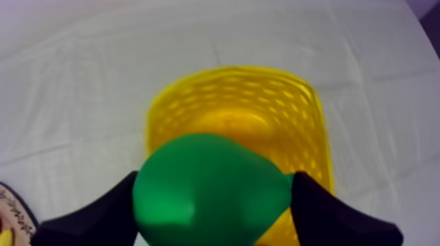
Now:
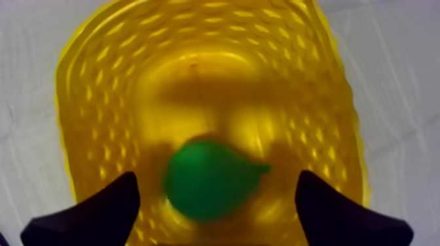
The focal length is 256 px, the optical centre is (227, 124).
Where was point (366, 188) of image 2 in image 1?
hidden
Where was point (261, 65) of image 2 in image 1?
[276, 127]
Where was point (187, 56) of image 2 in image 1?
[225, 113]
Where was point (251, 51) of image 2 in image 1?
[270, 115]
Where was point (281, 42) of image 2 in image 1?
[291, 113]
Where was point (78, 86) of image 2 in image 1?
[157, 124]
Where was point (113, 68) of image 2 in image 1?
[177, 114]
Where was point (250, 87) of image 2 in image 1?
[266, 141]
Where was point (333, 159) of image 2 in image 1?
hidden
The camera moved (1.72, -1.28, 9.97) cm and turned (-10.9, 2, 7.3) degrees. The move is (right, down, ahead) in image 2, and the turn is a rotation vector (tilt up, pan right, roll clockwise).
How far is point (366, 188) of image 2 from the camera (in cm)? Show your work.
In image 1: hidden, so can't triangulate
Depth by eye ≈ 13.8 cm
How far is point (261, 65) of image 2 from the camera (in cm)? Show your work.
In image 1: (276, 127)
Lens distortion: small
Without the rotation = (276, 127) rotated by (10.9, -2, -7.3) degrees = (264, 72)
Parallax in y = 72 - 65 = 7 px, too small to triangulate
Depth by eye ≈ 23.8 cm
